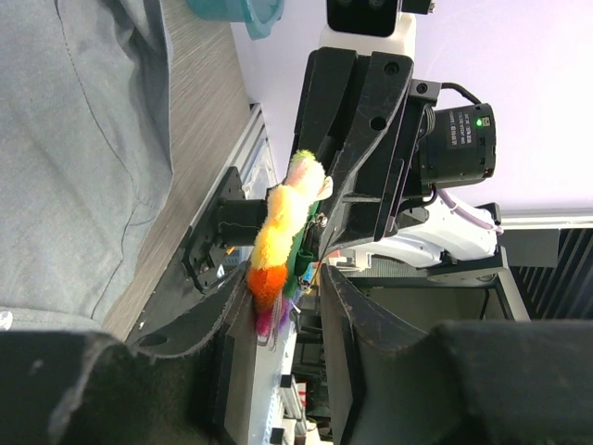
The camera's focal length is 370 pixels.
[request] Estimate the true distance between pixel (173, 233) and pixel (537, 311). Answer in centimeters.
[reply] 473.9
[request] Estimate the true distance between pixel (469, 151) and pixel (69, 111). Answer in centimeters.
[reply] 28.5
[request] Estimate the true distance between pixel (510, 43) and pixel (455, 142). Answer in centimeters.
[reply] 41.3
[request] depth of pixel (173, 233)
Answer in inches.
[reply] 15.3
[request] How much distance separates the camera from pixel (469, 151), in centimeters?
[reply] 26.4
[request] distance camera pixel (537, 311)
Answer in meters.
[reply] 4.054
